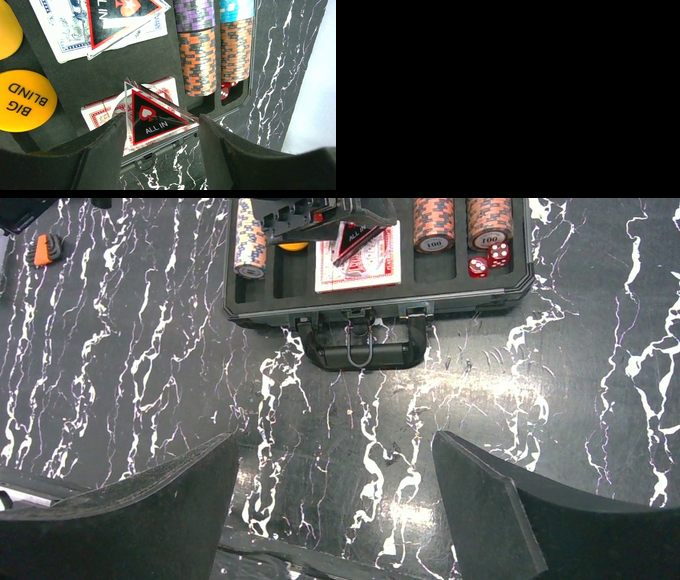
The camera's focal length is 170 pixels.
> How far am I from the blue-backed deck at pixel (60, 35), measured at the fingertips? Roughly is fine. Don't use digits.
Ten centimetres
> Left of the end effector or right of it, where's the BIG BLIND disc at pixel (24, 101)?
Left
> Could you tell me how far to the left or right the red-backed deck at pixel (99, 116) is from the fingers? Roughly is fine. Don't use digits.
Five centimetres to the left
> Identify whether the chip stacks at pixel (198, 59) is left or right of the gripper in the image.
Right
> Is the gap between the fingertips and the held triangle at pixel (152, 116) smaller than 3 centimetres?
Yes
